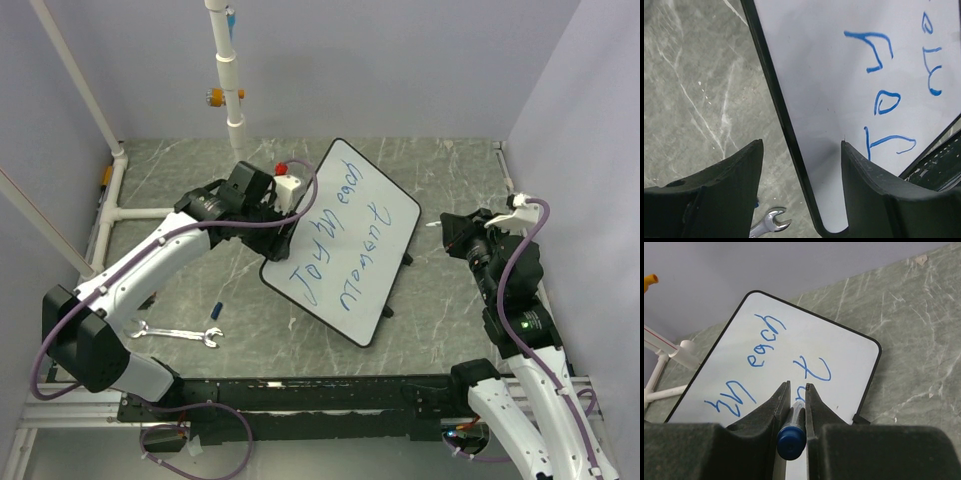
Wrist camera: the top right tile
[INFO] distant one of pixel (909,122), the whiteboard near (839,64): Pixel (909,122).
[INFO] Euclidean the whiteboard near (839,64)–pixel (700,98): 225 millimetres.
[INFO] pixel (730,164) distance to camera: 101 millimetres.
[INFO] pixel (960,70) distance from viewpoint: 285 millimetres.
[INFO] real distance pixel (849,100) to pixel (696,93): 229 millimetres.
